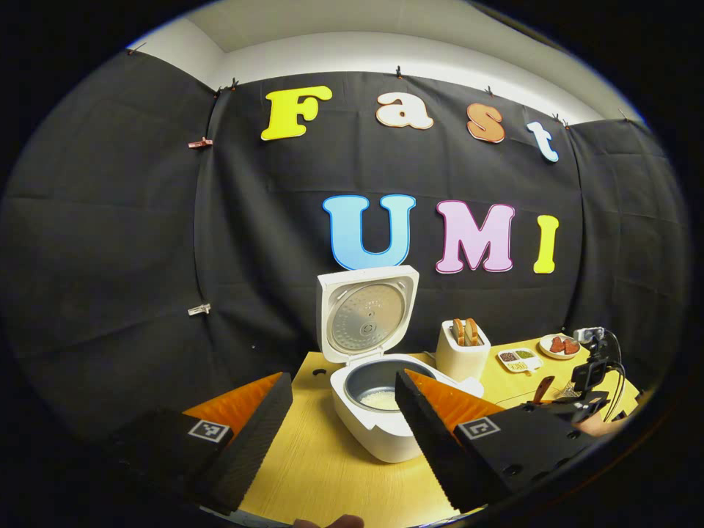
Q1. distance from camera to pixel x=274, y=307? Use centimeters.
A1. 85.0 cm

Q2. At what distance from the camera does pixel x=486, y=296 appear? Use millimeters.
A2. 831 mm

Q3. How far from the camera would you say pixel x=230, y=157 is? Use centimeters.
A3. 74.0 cm

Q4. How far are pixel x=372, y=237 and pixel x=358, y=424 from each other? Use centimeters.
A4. 65.3 cm

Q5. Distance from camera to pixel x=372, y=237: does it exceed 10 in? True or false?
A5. true

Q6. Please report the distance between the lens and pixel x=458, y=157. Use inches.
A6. 29.8 in

